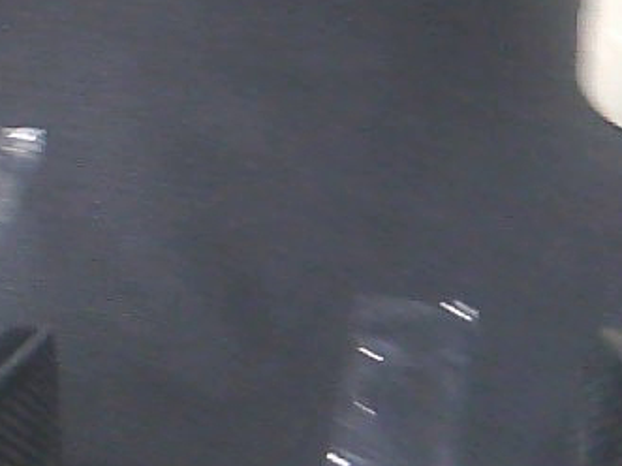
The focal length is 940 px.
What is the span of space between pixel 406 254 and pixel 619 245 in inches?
3.40

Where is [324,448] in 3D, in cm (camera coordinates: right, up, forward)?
(0.5, -8.1, 36.4)

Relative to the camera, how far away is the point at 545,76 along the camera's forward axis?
42.4 centimetres

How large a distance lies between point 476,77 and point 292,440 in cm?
18.2

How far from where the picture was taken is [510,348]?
1.221 feet

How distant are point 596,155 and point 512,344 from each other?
3.72 inches

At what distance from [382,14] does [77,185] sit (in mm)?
165

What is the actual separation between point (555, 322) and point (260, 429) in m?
0.12

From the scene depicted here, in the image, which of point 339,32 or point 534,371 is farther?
point 339,32

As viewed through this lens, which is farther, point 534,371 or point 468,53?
point 468,53

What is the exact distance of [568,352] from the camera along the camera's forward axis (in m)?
0.37

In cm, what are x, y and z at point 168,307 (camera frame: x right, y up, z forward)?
(-5.9, -3.1, 39.4)

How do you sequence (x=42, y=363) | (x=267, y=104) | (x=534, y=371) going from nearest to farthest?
(x=42, y=363) → (x=534, y=371) → (x=267, y=104)

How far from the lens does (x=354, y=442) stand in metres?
0.36

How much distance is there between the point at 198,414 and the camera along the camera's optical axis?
0.37m

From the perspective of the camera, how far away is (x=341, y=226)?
15.82 inches

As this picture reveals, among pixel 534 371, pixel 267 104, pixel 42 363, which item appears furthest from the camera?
pixel 267 104

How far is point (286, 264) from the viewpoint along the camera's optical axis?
15.63 inches

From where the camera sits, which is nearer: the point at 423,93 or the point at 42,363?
the point at 42,363

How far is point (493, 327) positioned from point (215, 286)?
0.12 metres

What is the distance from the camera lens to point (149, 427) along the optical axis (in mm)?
374

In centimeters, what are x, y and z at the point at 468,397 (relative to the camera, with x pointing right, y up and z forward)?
(6.0, -6.2, 36.6)

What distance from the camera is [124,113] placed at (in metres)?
0.44
